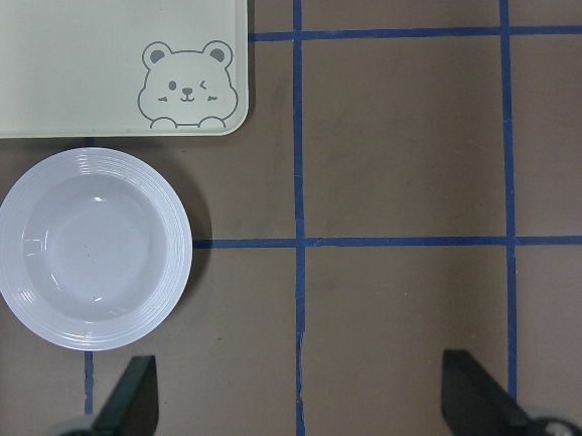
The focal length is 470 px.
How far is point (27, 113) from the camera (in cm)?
54.2
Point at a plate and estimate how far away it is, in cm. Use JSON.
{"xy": [93, 242], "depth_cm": 53.6}
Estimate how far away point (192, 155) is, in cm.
53.8
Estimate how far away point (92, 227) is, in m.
0.536
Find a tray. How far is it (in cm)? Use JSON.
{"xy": [61, 43], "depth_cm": 54.2}
